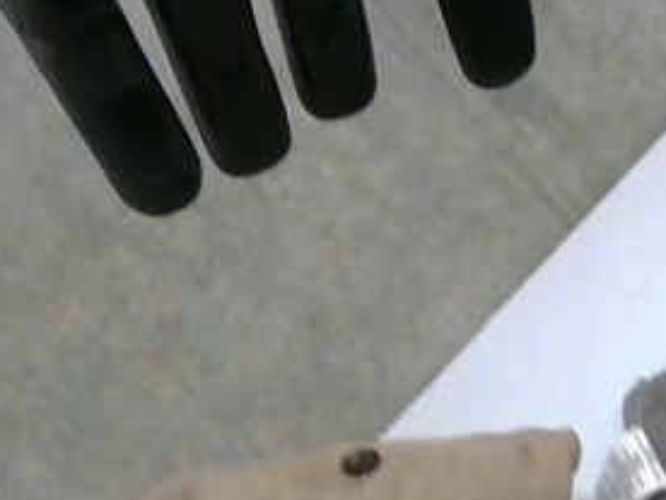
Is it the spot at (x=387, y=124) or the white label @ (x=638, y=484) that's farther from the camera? The spot at (x=387, y=124) is further.
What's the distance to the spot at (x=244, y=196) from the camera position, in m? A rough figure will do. Its depth is about 0.69 m.
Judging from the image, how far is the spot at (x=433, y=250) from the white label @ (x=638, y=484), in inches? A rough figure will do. Around 14 in.
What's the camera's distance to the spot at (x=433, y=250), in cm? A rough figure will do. Its depth is about 73 cm.
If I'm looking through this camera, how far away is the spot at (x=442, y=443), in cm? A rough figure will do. It's roughly 38 cm from the lens.
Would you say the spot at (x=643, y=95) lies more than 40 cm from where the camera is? Yes.
